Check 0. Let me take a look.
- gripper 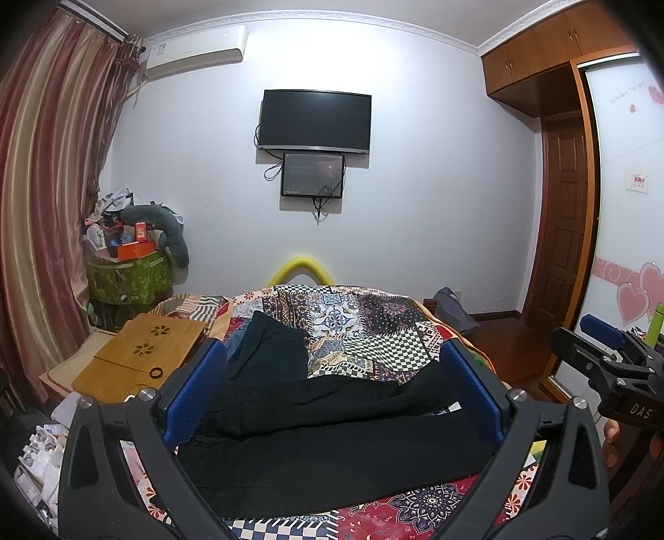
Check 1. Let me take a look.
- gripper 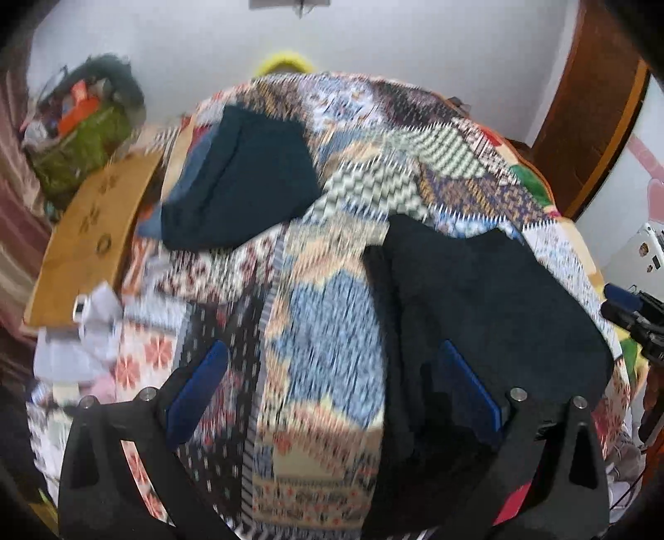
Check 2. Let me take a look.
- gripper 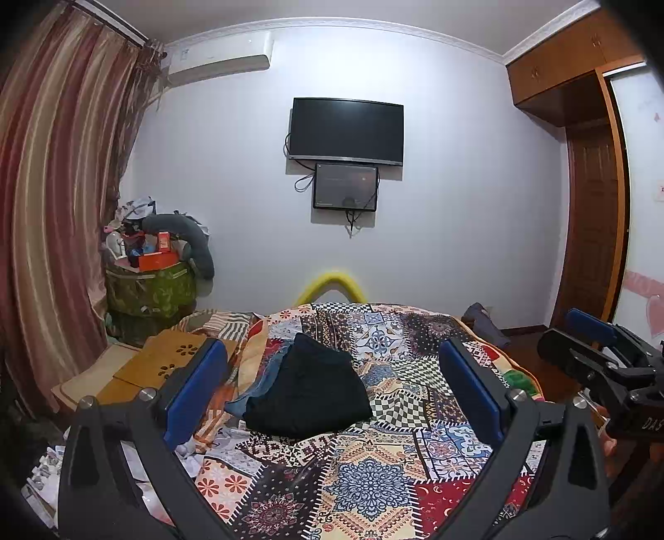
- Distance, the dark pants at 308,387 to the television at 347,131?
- 4.8 feet
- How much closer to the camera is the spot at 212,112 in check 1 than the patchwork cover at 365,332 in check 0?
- 1.2 feet
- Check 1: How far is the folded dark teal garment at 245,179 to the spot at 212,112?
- 1.1 feet
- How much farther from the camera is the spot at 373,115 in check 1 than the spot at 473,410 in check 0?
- 1.6 feet
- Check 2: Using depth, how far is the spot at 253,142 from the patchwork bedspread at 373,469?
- 5.9 feet
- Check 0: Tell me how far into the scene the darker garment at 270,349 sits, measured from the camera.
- 2.3 feet
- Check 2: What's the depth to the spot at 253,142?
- 5.0 feet
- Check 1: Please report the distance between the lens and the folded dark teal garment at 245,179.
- 1.3 feet
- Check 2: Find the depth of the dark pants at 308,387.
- 1.9 feet
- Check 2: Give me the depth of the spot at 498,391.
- 0.2 feet
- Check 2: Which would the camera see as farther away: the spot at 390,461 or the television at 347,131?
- The television at 347,131
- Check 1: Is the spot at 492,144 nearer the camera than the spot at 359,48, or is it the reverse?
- The spot at 492,144
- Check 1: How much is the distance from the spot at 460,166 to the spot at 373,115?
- 0.8 feet
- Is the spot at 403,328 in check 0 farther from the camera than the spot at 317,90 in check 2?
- No
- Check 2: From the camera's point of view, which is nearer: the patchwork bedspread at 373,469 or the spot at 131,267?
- The patchwork bedspread at 373,469
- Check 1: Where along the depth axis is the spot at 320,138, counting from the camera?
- 1.6 feet
